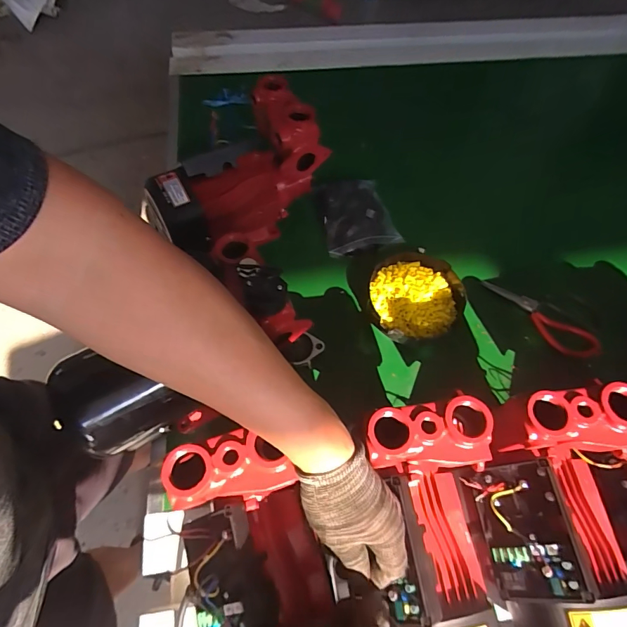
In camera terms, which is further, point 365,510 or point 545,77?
point 545,77

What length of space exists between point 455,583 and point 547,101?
3.093 ft

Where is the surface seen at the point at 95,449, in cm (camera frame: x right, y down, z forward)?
(-19.3, 12.1, 35.2)

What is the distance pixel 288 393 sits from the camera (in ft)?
0.968

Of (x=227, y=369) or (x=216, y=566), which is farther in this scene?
(x=216, y=566)

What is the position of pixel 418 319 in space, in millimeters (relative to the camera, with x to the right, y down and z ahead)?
(155, 9, 586)

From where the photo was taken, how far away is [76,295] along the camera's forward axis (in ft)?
0.774

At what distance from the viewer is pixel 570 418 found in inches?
14.25

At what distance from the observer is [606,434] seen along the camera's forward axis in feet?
1.191

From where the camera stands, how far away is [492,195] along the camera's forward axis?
1014 millimetres

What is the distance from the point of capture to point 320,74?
0.868m

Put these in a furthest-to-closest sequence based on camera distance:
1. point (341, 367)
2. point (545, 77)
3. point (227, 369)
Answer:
point (545, 77) → point (341, 367) → point (227, 369)

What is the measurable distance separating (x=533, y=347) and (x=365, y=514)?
0.429 meters

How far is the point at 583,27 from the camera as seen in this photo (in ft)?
2.707

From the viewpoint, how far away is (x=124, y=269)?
238 millimetres

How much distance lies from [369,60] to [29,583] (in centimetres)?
101.9

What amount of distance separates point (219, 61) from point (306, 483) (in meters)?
0.902

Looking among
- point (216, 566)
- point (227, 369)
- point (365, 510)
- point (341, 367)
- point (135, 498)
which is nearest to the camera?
point (227, 369)

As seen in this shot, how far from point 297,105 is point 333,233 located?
0.203 meters

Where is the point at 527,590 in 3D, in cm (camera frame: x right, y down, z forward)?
(20.6, 26.6, 38.2)

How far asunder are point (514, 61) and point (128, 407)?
98.7 cm

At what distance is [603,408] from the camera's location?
1.196 feet

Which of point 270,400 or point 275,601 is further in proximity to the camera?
point 275,601
